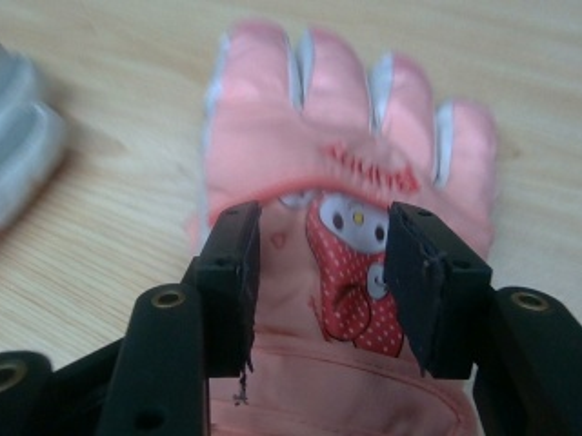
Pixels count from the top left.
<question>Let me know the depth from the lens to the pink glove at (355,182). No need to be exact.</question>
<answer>It's about 0.11 meters away.</answer>
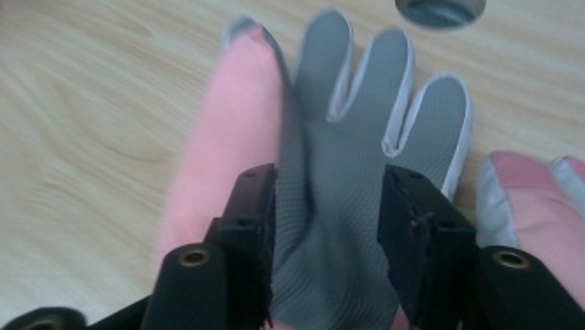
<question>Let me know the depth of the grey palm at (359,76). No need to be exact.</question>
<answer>It's about 0.17 meters away.</answer>
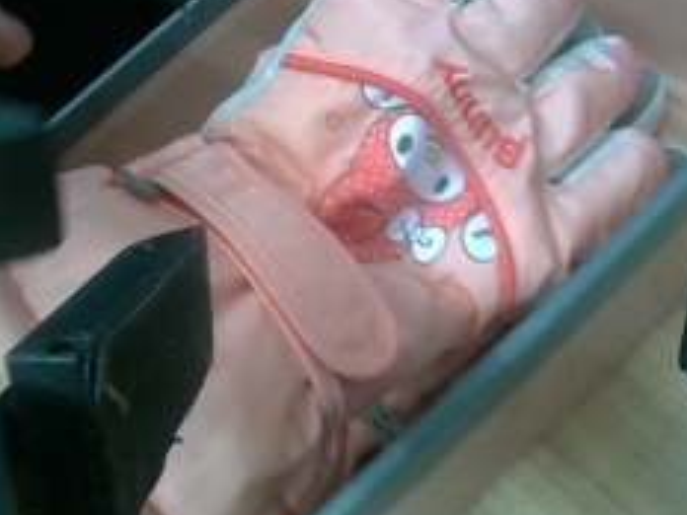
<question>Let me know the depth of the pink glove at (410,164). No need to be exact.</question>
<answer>It's about 0.15 meters away.</answer>
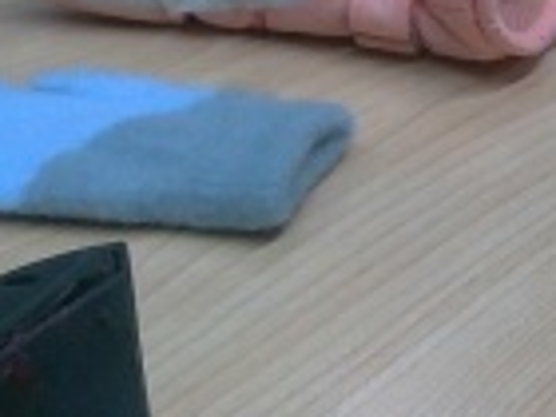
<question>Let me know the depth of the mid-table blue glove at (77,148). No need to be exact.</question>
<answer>It's about 0.25 meters away.</answer>
